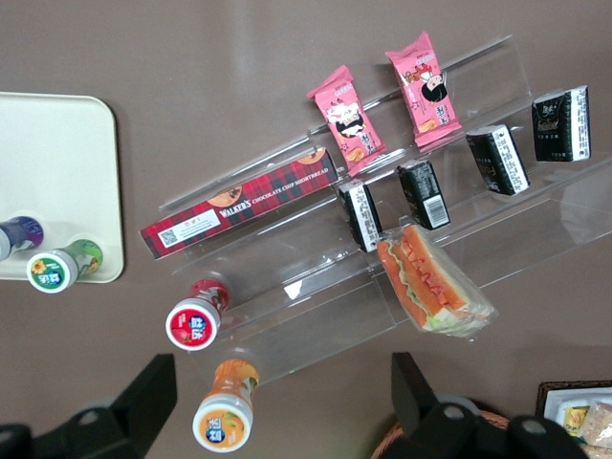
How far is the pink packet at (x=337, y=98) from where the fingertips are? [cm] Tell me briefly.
It's 36.2 centimeters.

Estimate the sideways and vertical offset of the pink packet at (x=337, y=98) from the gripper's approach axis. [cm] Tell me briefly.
Move 4.0 centimeters right and 17.4 centimeters up.

